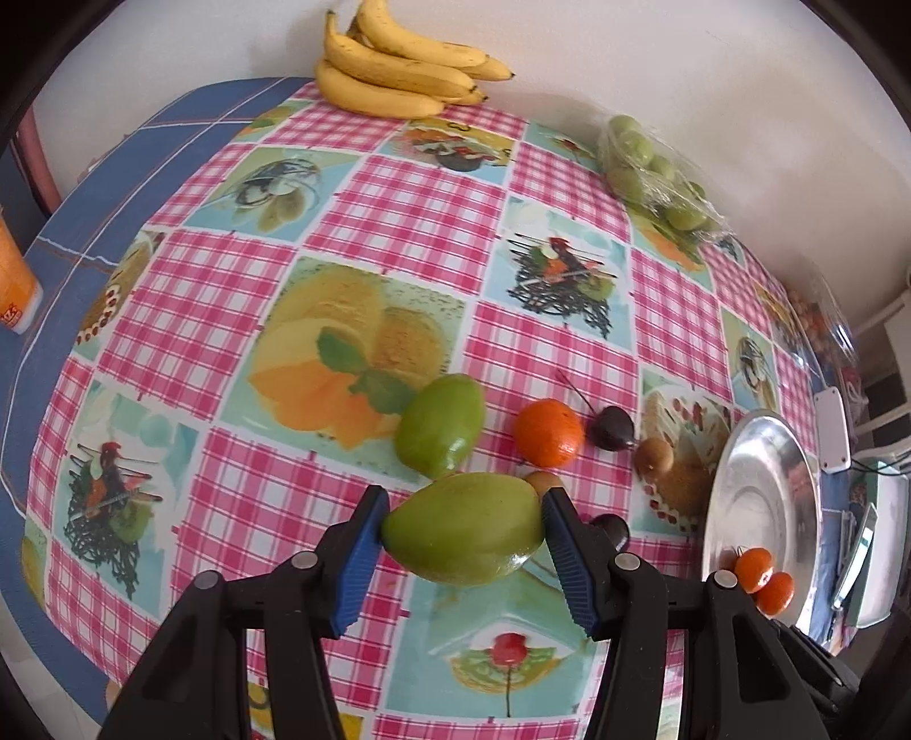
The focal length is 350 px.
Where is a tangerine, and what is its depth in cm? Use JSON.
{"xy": [548, 432], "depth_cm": 16.5}
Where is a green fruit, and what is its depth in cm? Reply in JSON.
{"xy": [470, 527], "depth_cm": 9.7}
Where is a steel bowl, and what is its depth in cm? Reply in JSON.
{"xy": [741, 502], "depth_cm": 21.8}
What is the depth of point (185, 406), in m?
0.15
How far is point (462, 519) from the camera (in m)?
0.10
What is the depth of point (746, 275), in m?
0.35
